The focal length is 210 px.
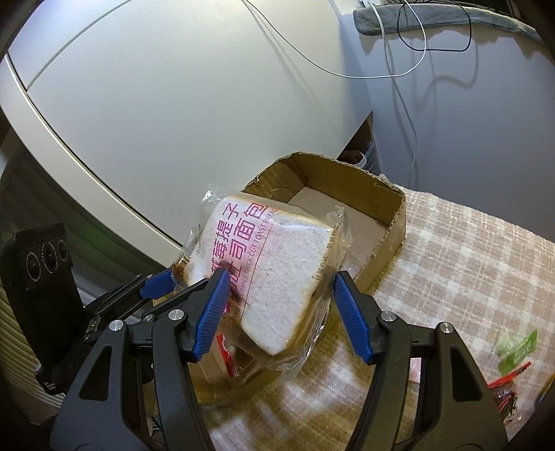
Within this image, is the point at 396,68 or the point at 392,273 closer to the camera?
the point at 392,273

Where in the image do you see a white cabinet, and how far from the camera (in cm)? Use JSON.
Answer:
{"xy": [156, 104], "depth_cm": 22.0}

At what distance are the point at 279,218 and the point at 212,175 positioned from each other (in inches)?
9.19

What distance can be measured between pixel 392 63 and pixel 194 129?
1.687ft

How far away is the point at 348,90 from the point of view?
1.530 ft

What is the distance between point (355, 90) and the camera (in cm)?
48.6

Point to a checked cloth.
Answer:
(468, 260)

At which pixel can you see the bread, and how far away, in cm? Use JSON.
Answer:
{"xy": [274, 264], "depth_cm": 10.9}

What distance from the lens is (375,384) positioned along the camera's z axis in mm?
45

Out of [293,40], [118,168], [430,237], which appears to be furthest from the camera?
[293,40]

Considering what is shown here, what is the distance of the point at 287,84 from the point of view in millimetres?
347

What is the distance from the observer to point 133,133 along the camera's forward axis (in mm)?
213

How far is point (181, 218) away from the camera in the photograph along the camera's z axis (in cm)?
30.1

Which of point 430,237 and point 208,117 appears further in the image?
point 208,117

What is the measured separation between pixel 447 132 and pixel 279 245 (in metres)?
0.629

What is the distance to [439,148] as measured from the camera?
0.491 metres

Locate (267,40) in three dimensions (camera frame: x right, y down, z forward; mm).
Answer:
(-21, -317, 282)

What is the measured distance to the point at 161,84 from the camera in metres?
0.212

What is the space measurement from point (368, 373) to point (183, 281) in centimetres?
17.5

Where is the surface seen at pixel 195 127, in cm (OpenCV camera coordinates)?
(-12.0, -13.1, 27.0)

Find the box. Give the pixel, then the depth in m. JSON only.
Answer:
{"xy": [382, 215], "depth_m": 0.201}
